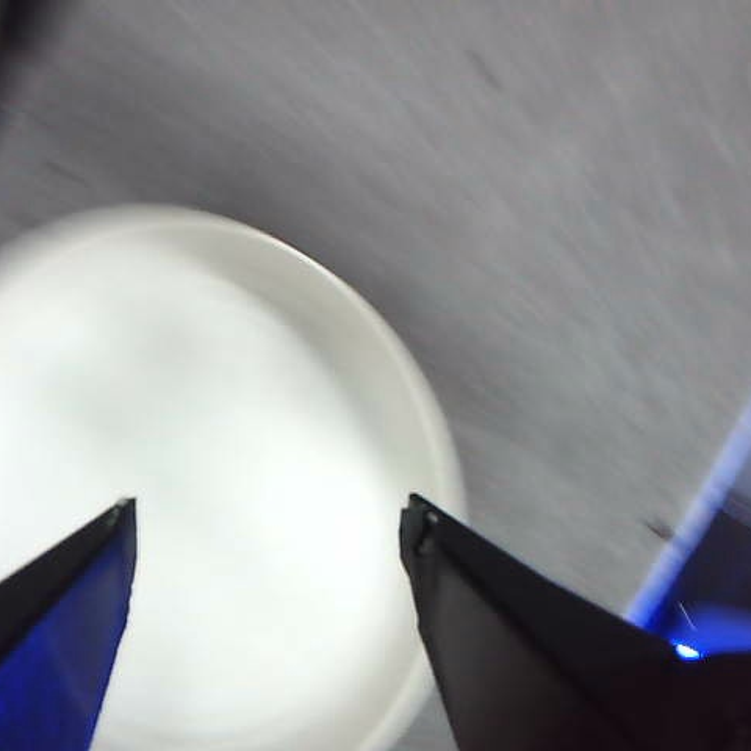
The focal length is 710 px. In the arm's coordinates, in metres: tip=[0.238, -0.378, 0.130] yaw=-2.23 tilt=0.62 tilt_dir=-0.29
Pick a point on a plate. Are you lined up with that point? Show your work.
Plate: pixel (160, 355)
Where the gripper would land if lowered vertically: (357, 525)
Gap right in the image ≈ -0.072 m
Gap up in the image ≈ 0.063 m
Image right, in the arm's axes = (cos(yaw), sin(yaw)) = (cos(-2.23), sin(-2.23)) = (-0.612, -0.790)
Image up, in the arm's axes = (-sin(yaw), cos(yaw)) = (0.790, -0.612)
Move = gap right × image right + gap up × image up = -0.072 × (-0.612, -0.790) + 0.063 × (0.790, -0.612) = (0.094, 0.018) m
Target = tip + move = (0.238, -0.378) + (0.094, 0.018) = (0.332, -0.360) m
Distance to move = √(0.094² + 0.018²) = 0.096 m
Lined up (within 0.02 m)? 0.096 ≥ 0.02, so no
